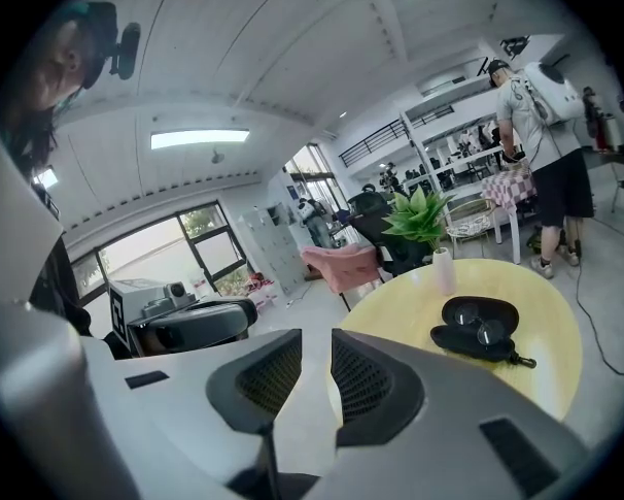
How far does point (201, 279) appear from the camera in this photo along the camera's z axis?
2.16m

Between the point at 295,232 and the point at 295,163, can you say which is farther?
the point at 295,163

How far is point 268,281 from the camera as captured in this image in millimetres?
3012

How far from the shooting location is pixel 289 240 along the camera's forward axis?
3416 millimetres

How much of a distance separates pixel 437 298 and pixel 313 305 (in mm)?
2089

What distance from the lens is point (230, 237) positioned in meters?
3.19

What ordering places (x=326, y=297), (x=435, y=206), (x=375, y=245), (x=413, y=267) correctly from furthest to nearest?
(x=326, y=297) > (x=375, y=245) > (x=413, y=267) > (x=435, y=206)

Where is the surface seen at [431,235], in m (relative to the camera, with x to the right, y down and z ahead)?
(0.239, -0.030, 0.265)

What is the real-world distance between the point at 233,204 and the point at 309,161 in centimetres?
375.7

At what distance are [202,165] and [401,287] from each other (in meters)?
3.19

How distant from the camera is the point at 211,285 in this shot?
2.65 meters

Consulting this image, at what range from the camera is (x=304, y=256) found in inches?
64.84

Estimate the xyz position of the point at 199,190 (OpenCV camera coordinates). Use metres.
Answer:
(-2.177, -1.160, 2.555)

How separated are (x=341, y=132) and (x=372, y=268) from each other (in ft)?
23.07

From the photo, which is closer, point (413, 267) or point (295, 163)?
point (413, 267)

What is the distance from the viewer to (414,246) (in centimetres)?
114.8

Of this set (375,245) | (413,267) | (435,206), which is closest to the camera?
(435,206)

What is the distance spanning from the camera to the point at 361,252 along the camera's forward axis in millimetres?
1499

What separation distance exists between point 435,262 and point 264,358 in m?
0.44

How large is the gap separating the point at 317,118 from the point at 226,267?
132.69 inches

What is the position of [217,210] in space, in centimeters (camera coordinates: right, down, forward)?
(-206.9, -86.5, 310.5)

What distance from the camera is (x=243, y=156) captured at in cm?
262.6

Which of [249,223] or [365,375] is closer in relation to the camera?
[365,375]
